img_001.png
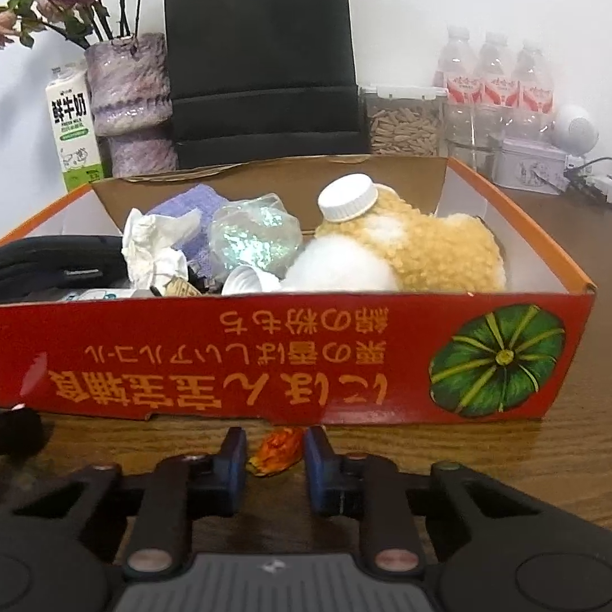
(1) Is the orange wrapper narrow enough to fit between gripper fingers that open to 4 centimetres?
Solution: yes
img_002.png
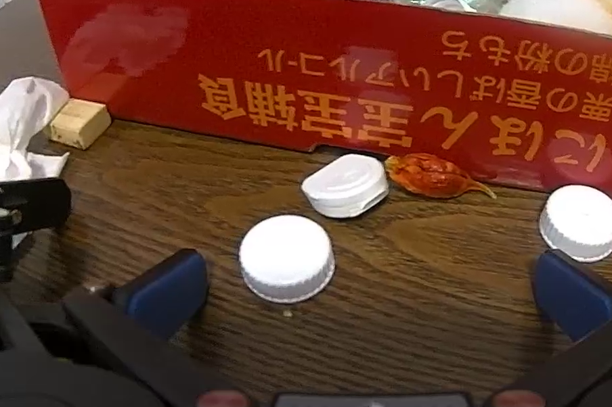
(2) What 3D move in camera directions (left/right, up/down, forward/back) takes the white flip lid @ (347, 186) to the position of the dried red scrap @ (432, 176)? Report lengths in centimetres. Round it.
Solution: right by 3 centimetres, up by 0 centimetres, forward by 1 centimetre
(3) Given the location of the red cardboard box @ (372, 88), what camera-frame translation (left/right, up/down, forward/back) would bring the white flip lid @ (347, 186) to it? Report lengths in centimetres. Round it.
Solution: right by 1 centimetre, up by 3 centimetres, forward by 0 centimetres
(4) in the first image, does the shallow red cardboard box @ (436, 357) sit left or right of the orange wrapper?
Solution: right
